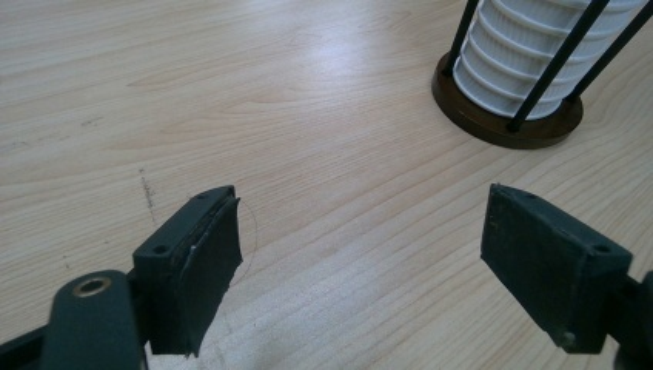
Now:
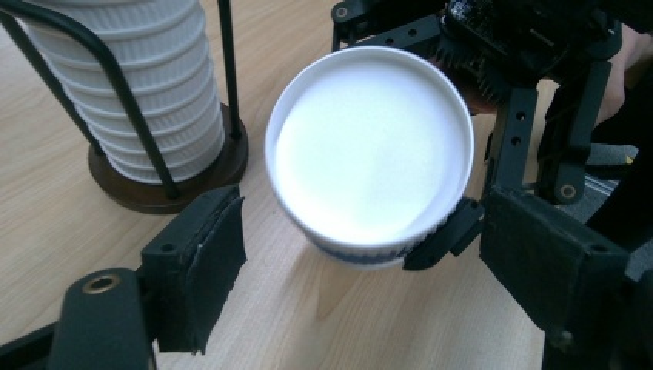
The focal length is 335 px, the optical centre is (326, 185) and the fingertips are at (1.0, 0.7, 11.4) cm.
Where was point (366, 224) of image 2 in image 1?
out of view
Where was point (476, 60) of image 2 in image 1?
out of view
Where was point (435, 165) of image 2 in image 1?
out of view
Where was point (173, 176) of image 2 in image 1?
[529, 112]
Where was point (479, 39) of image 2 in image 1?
out of view
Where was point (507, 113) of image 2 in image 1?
out of view
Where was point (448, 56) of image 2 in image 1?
out of view
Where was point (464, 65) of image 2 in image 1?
out of view
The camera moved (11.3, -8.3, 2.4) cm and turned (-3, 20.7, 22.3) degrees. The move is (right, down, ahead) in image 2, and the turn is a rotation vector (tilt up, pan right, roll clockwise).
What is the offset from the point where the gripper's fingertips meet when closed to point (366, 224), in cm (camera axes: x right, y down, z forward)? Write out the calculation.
In image 1: out of view, so can't triangulate
Estimated depth ≈ 11.9 cm
Right of the camera = (x - centre x) · depth / focal length = (366 - 326) · 11.9 / 335 = 1.4 cm
Down from the camera = (y - centre y) · depth / focal length = (224 - 185) · 11.9 / 335 = 1.4 cm
From the fingertips = (right, down, depth) - fingertips = (1.4, 1.4, 11.9) - (1.0, 0.7, 11.4) = (0.4, 0.7, 0.5) cm
Between the fingers? yes
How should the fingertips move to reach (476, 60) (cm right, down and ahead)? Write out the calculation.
In image 1: out of view, so can't triangulate
Estimated depth ≈ 13.7 cm
Right of the camera = (x - centre x) · depth / focal length = (476 - 326) · 13.7 / 335 = 6.1 cm
Down from the camera = (y - centre y) · depth / focal length = (60 - 185) · 13.7 / 335 = -5.1 cm
From the fingertips = (right, down, depth) - fingertips = (6.1, -5.1, 13.7) - (1.0, 0.7, 11.4) = (5.1, -5.8, 2.3) cm
Between the fingers? no
